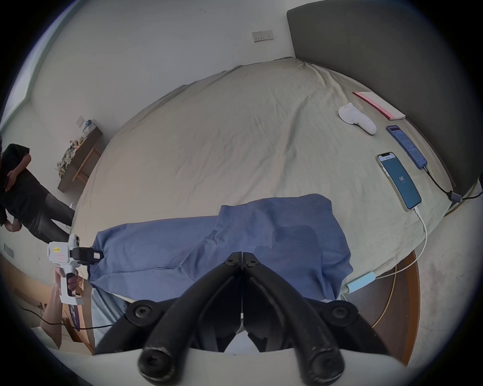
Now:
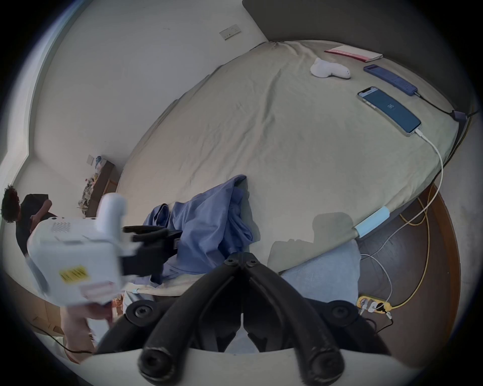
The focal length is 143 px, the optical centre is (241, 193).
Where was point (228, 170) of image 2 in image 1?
[238, 198]
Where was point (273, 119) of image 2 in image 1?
[294, 156]
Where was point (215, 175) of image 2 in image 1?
[222, 198]
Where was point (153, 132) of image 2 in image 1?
[151, 113]
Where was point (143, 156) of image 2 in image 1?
[135, 137]
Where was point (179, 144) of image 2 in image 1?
[181, 141]
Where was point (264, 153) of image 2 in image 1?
[280, 192]
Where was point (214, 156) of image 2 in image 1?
[223, 174]
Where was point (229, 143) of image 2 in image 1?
[242, 165]
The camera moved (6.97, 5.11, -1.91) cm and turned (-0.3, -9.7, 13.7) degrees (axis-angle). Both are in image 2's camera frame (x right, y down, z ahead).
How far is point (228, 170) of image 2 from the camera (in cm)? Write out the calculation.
In image 1: (238, 198)
Lens distortion: small
With the camera's turn undone = (238, 198) rotated by (0.3, 9.7, -13.7) degrees = (263, 195)
Shift in x = 263 - 228 = 35 px
Pixels from centre = 263 - 241 = 22 px
Depth = (focal length * move right - pixels from centre * move ahead) / shift = (143 * 6.97 - 22 * (-1.91)) / 35 = (996.71 - (-42.02)) / 35 = 1038.73 / 35 = 29.7 cm
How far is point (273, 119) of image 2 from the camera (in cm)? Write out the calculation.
In image 1: (294, 156)
Lens distortion: too large to triangulate
Depth by eye: about 28.9 cm
